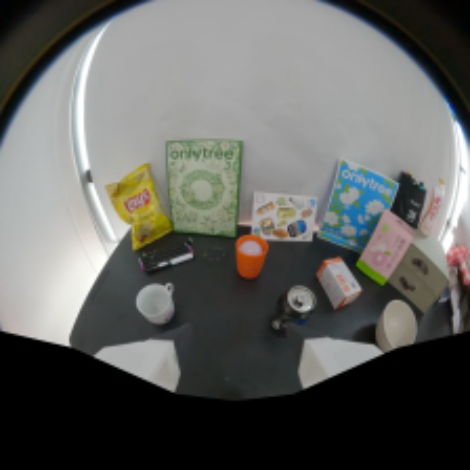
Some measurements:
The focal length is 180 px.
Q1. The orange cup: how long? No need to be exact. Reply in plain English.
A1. The object referred to as the orange cup is roughly 103 millimeters long.

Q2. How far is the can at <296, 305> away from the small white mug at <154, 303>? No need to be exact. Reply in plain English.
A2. The can at <296, 305> and the small white mug at <154, 303> are 291 millimeters apart.

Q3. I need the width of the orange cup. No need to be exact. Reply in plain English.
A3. For the orange cup, the width is 60 millimeters.

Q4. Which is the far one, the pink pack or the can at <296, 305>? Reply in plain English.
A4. Ranking the pink pack and the can at <296, 305> by depth, the farther comes out as the pink pack.

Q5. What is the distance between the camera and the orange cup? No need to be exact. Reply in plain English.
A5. The range from the camera to the orange cup is 420 millimeters.

